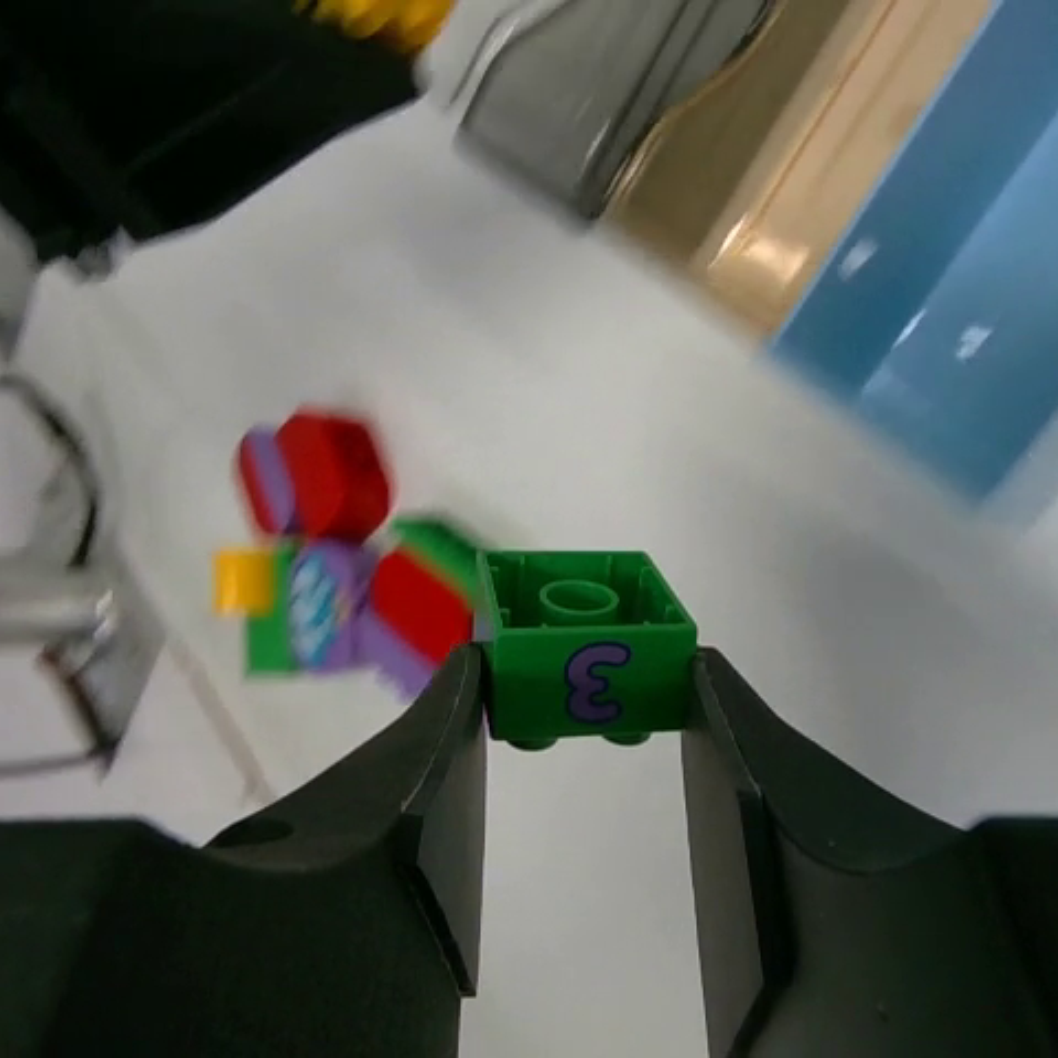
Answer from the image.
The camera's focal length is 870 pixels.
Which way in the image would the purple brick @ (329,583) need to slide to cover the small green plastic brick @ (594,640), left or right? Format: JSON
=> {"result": "right"}
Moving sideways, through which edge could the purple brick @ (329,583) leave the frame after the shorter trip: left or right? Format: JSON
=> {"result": "left"}
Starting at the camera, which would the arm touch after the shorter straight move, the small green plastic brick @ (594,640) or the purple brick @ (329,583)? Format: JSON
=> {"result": "the small green plastic brick"}
